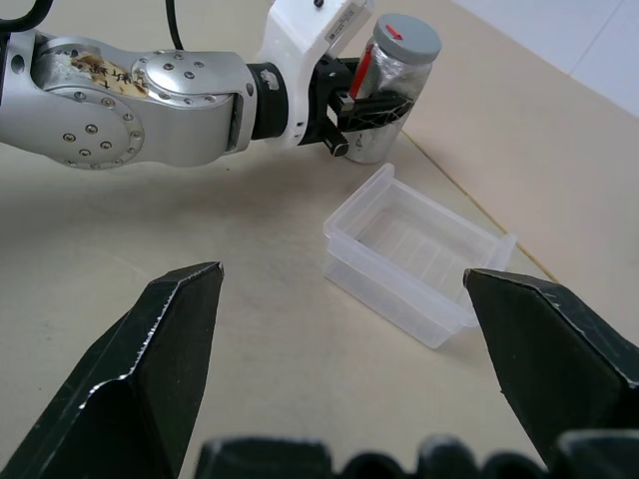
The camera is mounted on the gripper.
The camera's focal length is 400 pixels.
What depth does the camera see the box located at (411, 251) at (millimeters)? Return JSON. -> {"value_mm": 293}
What depth does the camera see pixel (385, 239) at (millimeters)? Return JSON. -> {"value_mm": 295}
What depth does the camera see pixel (558, 359) at (millimeters)? Return JSON. -> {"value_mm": 68}
What depth does the camera see pixel (287, 347) at (millimeters)? Return JSON. -> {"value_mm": 227}
What depth does the camera see pixel (137, 80) at (millimeters)? Return JSON. -> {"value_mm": 210}
What depth does the camera see pixel (532, 238) at (millimeters)? Return JSON. -> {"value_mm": 331}
